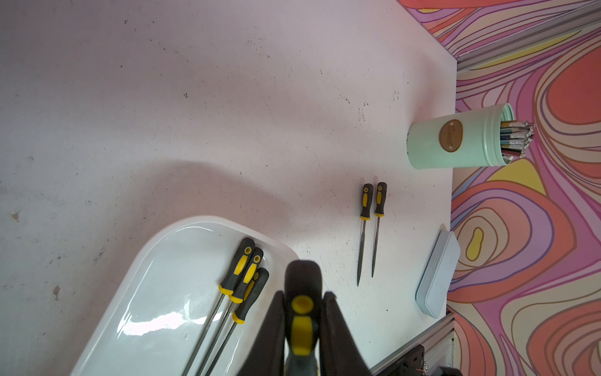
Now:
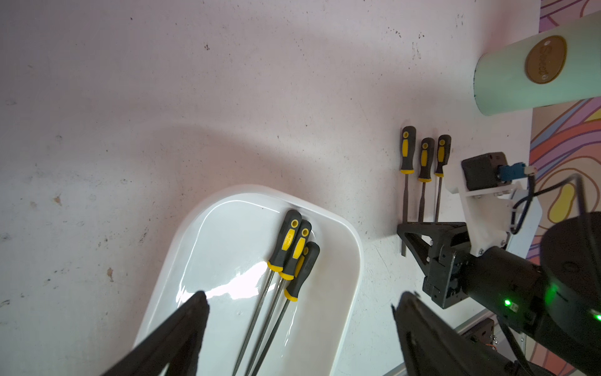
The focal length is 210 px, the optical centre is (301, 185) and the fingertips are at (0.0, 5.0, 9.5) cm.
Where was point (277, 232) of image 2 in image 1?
[231, 258]
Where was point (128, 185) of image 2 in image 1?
[92, 206]
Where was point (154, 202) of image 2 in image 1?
[115, 224]
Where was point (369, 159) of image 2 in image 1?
[319, 197]
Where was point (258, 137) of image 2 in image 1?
[223, 172]
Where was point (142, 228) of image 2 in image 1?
[99, 247]
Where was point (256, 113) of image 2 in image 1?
[223, 152]
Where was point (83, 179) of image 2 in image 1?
[47, 198]
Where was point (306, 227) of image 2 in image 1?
[258, 254]
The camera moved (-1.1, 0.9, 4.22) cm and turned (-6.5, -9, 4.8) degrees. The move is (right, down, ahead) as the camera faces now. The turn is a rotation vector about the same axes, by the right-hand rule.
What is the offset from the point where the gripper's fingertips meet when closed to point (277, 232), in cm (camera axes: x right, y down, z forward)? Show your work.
Match in image 1: (231, 258)
Lens distortion: small
Corrected for the turn = (231, 258) rotated by (6.5, 9, -4.8) degrees = (273, 234)
Disparity in x = 273 - 277 = -4 px, too small to triangulate
Estimated depth ≈ 22.8 cm
Right of the camera ≈ -2.6 cm
Down from the camera ≈ 4.8 cm
Offset = (right, down, depth) - fingertips = (-2.6, 4.8, 22.8) - (0.0, 5.0, 9.5) = (-2.6, -0.2, 13.3) cm
Is that point where the fingertips would close? no
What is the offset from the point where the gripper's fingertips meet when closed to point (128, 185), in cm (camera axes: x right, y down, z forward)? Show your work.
Match in image 1: (92, 206)
Lens distortion: small
Corrected for the turn = (92, 206) rotated by (6.5, 9, -4.8) degrees = (152, 195)
Disparity in x = 152 - 128 = 24 px
Pixels from centre = 152 - 301 = -149 px
Depth = (focal length · move right - pixels from centre · move ahead) / disparity = (210 · (-1.1) - (-149) · 4.22) / 24 = (-231 - (-628.78)) / 24 = 397.78 / 24 = 16.6 cm
Right of the camera = (x - centre x) · depth / focal length = (128 - 301) · 16.6 / 210 = -13.7 cm
Down from the camera = (y - centre y) · depth / focal length = (185 - 185) · 16.6 / 210 = 0.0 cm
Offset = (right, down, depth) - fingertips = (-13.7, 0.0, 16.6) - (0.0, 5.0, 9.5) = (-13.7, -5.0, 7.1) cm
Is that point where the fingertips would close? no
